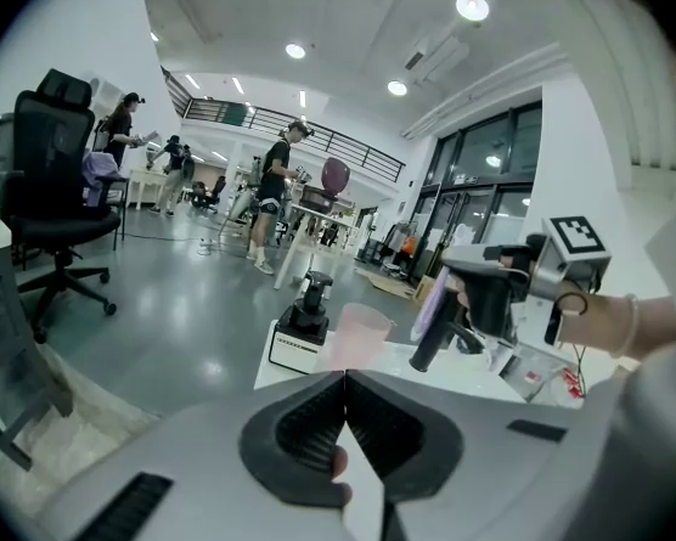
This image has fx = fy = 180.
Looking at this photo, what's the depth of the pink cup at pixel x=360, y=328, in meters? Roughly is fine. 0.24
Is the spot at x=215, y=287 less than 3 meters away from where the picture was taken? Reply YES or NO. YES.
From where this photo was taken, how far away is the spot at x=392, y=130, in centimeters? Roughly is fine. 526
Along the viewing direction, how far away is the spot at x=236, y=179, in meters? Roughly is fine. 5.24
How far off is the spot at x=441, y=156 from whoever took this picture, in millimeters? 4396
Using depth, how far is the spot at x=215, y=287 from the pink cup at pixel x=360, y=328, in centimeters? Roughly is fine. 141
